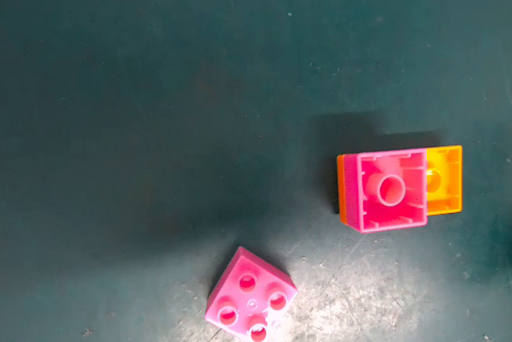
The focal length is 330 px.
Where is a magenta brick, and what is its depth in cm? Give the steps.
Position in the image: (253, 295)
Edge pixels: (230, 332), (271, 265)
Apparent span = sqrt((271 - 230)^2 + (332 - 265)^2) = 79 px
Actual span ≈ 3.3 cm
Depth = focal length * actual span / apparent span = 330 * 3.3 / 79 = 13.8 cm
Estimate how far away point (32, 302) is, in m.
0.15
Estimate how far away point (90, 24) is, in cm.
13.8
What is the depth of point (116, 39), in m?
0.14
